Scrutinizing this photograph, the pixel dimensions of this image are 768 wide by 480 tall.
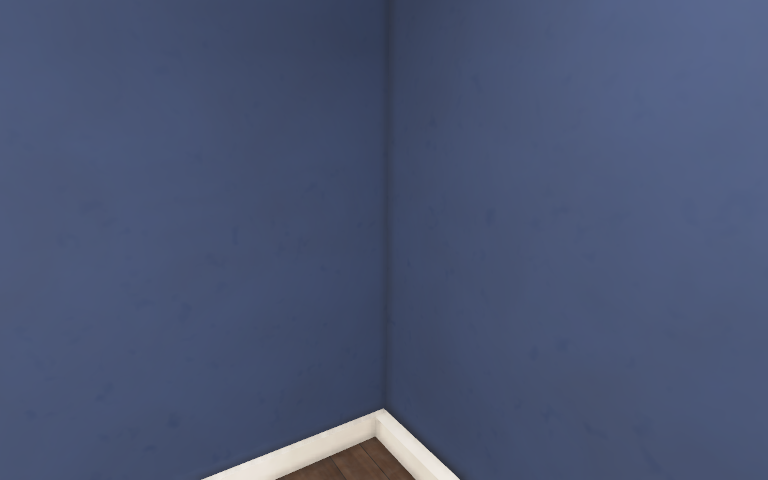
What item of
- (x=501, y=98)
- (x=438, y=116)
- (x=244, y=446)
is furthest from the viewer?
(x=244, y=446)

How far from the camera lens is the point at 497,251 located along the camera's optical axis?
42.94 inches

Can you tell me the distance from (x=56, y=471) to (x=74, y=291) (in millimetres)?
506

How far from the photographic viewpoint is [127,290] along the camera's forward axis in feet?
3.594

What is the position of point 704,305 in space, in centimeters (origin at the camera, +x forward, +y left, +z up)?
(70.3, -57.6, -11.8)

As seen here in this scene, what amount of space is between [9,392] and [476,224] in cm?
130.2

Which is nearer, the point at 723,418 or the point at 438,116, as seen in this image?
the point at 723,418

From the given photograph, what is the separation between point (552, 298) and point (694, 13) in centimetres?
61.8

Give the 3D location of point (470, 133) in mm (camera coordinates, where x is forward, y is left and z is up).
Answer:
(1132, -250, 308)

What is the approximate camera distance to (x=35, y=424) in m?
1.029

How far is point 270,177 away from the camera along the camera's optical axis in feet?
4.147

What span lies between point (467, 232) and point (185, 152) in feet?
2.801

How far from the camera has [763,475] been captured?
657 millimetres

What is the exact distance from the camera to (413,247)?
4.644 feet

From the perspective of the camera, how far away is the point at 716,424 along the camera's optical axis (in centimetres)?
70.5

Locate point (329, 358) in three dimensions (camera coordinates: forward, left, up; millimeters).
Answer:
(1494, 208, -453)

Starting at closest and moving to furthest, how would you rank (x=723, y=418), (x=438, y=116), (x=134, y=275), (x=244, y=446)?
(x=723, y=418) < (x=134, y=275) < (x=438, y=116) < (x=244, y=446)

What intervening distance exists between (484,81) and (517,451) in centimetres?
103.4

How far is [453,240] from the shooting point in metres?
1.236

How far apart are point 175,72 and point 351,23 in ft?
1.959

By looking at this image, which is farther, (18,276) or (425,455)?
(425,455)

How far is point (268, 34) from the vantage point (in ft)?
3.914
